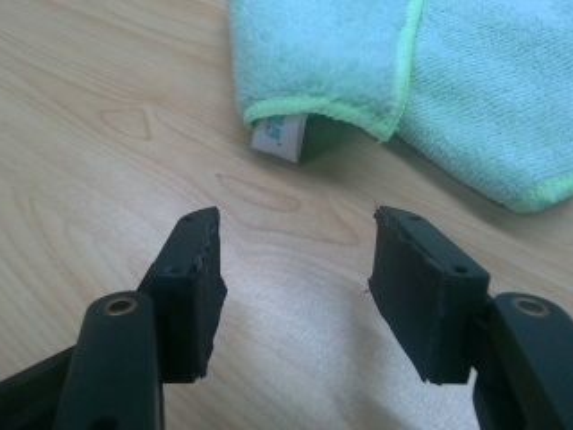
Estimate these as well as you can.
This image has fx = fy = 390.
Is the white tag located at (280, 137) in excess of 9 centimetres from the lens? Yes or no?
yes
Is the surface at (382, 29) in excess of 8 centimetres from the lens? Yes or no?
yes
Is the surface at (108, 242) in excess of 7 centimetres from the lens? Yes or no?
yes
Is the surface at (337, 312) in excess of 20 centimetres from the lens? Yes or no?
no
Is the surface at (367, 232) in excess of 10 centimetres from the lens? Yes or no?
yes
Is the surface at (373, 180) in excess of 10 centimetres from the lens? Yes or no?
yes
